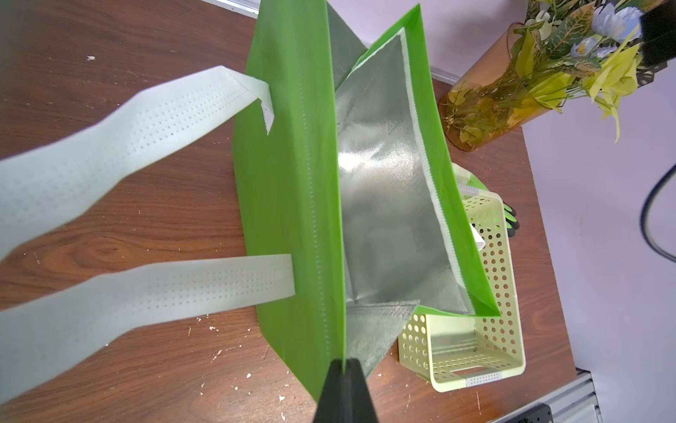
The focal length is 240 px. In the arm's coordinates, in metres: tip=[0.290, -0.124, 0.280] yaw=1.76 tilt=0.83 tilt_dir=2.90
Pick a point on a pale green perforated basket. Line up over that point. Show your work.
Pale green perforated basket: pixel (447, 345)
Where the gripper would land: (320, 352)
Error right in the image: about 0.344 m
Error up in the image: about -0.059 m, ignoring height (the point only appears above the landing spot because of the viewpoint)
Image right, in the arm's axes = (cos(yaw), sin(yaw)) = (cos(1.76), sin(1.76)) = (-0.188, 0.982)
Image up, in the arm's axes = (-sin(yaw), cos(yaw)) = (-0.982, -0.188)
Move = error right * image right + error up * image up = 0.344 * (-0.188, 0.982) + (-0.059) * (-0.982, -0.188) = (-0.007, 0.349) m
New position = tip + move = (0.290, -0.124) + (-0.007, 0.349) = (0.283, 0.225) m
Distance to move = sqrt((-0.007)^2 + 0.349^2) = 0.349 m
Lined up already (within 0.02 m)? 0.349 >= 0.02, so no
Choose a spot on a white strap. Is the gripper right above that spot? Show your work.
White strap: pixel (146, 128)
Where the gripper would land: (320, 352)
Error right in the image: about -0.086 m
Error up in the image: about 0.096 m
Image right, in the arm's axes = (cos(yaw), sin(yaw)) = (cos(1.76), sin(1.76)) = (-0.188, 0.982)
Image up, in the arm's axes = (-sin(yaw), cos(yaw)) = (-0.982, -0.188)
Move = error right * image right + error up * image up = -0.086 * (-0.188, 0.982) + 0.096 * (-0.982, -0.188) = (-0.078, -0.102) m
New position = tip + move = (0.290, -0.124) + (-0.078, -0.102) = (0.212, -0.226) m
Distance to move = sqrt((-0.078)^2 + (-0.102)^2) = 0.128 m
Lined up (within 0.02 m)? 0.128 >= 0.02, so no
